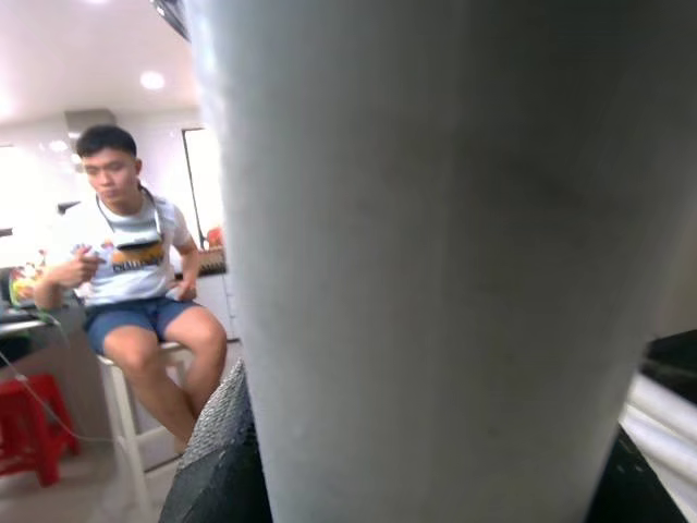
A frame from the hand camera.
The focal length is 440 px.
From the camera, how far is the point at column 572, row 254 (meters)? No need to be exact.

0.05

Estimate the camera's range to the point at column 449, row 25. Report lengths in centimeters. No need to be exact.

4

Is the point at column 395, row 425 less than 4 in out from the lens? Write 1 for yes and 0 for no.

1

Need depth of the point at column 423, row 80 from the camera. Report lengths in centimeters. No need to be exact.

4

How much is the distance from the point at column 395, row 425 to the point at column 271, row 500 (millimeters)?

21

